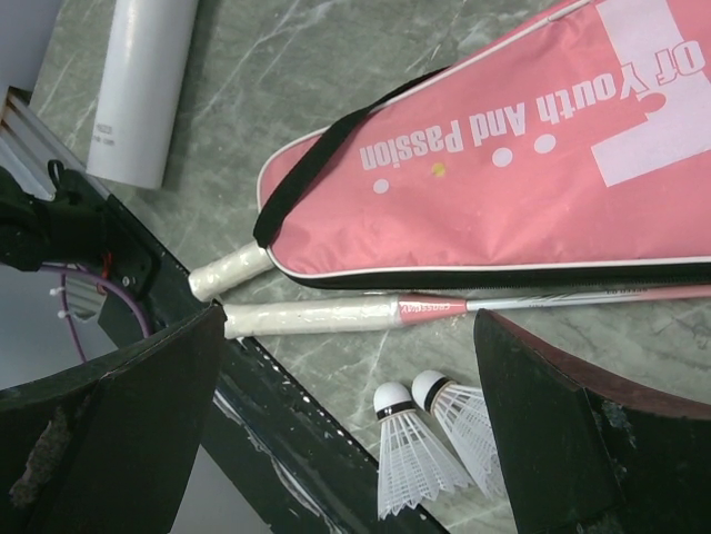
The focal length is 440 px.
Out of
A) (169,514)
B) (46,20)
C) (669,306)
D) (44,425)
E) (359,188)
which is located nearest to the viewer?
(44,425)

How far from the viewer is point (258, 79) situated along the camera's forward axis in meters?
0.383

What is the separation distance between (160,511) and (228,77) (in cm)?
38.4

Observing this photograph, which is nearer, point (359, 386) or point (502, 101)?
point (502, 101)

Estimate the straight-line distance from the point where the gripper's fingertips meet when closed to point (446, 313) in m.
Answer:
0.146

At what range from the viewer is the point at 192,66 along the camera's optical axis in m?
0.423

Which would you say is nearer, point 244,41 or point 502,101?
point 502,101

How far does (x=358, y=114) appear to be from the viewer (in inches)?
11.30

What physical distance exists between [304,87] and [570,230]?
9.46 inches

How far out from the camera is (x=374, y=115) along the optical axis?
0.283 meters

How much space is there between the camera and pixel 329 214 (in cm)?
29.5

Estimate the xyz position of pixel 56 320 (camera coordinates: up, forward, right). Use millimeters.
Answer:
(-68, 523, -374)

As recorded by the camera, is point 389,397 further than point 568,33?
Yes

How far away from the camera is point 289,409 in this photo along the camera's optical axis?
360 millimetres

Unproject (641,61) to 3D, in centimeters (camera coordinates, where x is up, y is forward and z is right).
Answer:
(10.5, 22.3, 14.3)

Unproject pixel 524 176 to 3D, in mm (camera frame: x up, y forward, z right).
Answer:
(51, 248, 92)

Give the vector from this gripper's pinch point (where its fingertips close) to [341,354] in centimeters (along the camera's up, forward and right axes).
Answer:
(-5.0, 18.9, -1.2)

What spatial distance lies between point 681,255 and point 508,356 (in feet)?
0.500

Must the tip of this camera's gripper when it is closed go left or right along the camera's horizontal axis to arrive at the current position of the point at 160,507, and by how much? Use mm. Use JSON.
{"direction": "left", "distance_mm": 44}

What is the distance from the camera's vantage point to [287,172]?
0.306 metres

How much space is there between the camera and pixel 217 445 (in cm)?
39.3

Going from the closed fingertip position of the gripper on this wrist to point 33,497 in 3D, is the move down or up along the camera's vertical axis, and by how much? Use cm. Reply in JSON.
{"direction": "down", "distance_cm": 1.7}

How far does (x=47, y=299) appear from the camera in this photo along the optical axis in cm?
53.2

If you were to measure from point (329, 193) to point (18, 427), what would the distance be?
9.73 inches

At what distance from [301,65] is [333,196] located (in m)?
0.139

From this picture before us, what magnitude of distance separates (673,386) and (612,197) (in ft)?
0.364

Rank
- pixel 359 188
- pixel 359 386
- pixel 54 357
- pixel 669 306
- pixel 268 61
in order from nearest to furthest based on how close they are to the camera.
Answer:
pixel 669 306 → pixel 359 188 → pixel 359 386 → pixel 268 61 → pixel 54 357
